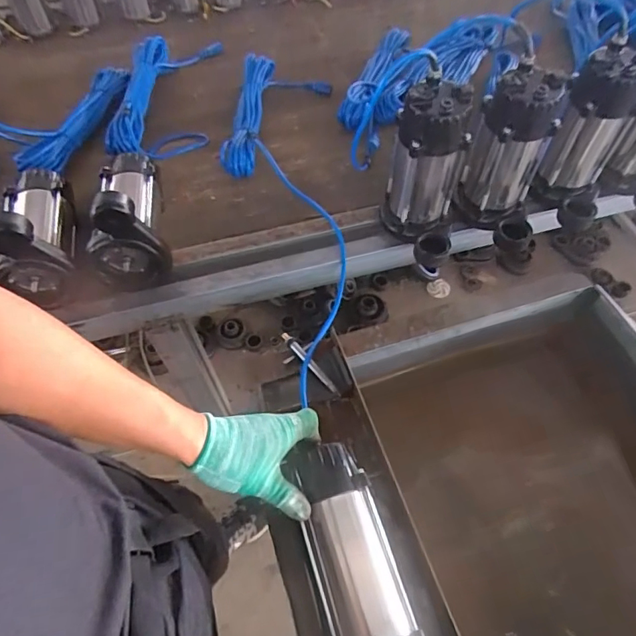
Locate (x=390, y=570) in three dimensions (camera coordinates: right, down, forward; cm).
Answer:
(7.0, 24.4, 45.1)

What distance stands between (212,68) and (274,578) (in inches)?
49.45

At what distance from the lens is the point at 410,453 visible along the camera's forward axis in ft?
2.666

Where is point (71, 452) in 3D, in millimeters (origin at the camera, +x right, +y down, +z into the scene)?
(-189, 103, 359)

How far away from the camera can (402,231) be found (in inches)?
30.09

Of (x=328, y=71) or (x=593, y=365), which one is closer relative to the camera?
(x=593, y=365)

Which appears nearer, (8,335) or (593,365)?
(8,335)

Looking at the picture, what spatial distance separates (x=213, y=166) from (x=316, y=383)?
0.526 metres

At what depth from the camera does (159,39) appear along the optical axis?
1.060m

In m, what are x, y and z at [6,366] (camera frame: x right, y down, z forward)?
(-0.239, 0.037, 0.359)

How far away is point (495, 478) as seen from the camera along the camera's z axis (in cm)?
76.9

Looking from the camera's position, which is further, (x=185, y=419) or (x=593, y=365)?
(x=593, y=365)

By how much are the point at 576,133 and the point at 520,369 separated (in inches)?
14.97

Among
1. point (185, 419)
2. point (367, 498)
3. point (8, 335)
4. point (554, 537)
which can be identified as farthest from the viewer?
point (554, 537)

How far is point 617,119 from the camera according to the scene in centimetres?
68.3

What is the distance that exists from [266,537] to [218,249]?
857 millimetres

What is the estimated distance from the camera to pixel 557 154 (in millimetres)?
764

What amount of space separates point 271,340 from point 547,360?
945 mm

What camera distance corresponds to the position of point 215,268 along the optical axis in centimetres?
77.6

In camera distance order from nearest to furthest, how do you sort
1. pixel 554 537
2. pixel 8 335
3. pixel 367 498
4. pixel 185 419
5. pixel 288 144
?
1. pixel 8 335
2. pixel 185 419
3. pixel 367 498
4. pixel 554 537
5. pixel 288 144

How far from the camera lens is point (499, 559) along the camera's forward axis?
71.6cm

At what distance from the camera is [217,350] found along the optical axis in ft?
5.080

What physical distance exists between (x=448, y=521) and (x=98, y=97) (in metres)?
1.089
